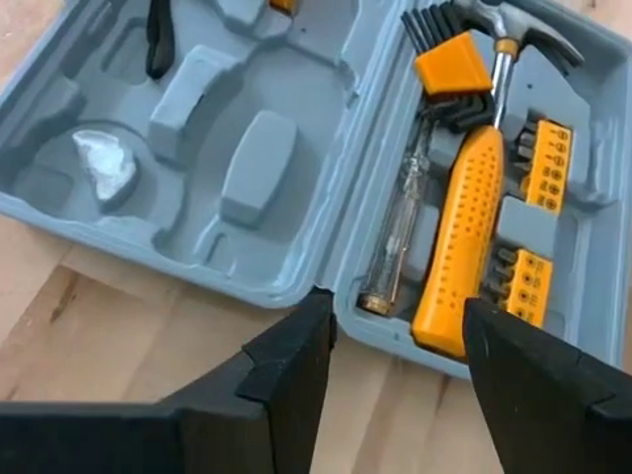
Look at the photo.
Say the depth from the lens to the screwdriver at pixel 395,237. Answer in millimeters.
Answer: 177 millimeters.
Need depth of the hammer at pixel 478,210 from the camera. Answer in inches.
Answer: The depth is 7.1 inches.
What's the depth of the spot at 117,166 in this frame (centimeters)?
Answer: Close to 17.3 centimeters.
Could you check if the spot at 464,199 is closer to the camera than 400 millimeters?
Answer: Yes.
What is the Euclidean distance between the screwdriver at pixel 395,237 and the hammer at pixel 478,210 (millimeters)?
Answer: Estimated: 40 millimeters.
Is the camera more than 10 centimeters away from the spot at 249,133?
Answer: Yes.
